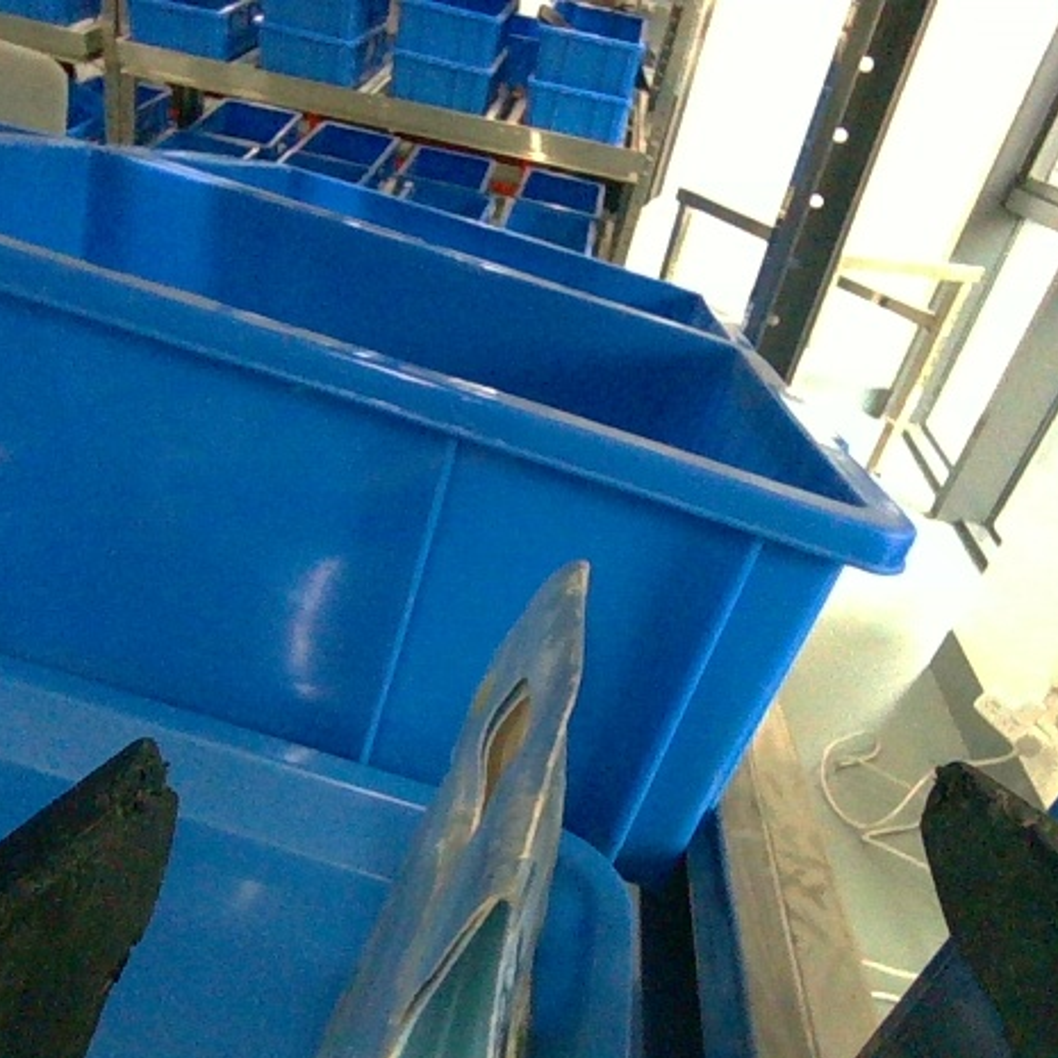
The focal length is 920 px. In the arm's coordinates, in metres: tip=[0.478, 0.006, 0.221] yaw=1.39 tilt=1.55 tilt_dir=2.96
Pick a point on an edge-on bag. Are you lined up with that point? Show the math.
Edge-on bag: at (485, 890)
Where the gripper would land if it went straight down: (466, 1027)
Offset right in the image ≈ 0.000 m
Offset up in the image ≈ 0.012 m
Image right, in the arm's axes = (cos(yaw), sin(yaw)) = (cos(1.39), sin(1.39)) = (0.180, 0.984)
Image up, in the arm's axes = (-sin(yaw), cos(yaw)) = (-0.984, 0.180)
Move = offset right × image right + offset up × image up = 0.000 × (0.180, 0.984) + 0.012 × (-0.984, 0.180) = (-0.012, 0.002) m
New position = tip + move = (0.478, 0.006) + (-0.012, 0.002) = (0.466, 0.008) m
Distance to move = √((-0.012)² + 0.002²) = 0.012 m
Lined up (within 0.02 m)? 0.012 < 0.02, so yes
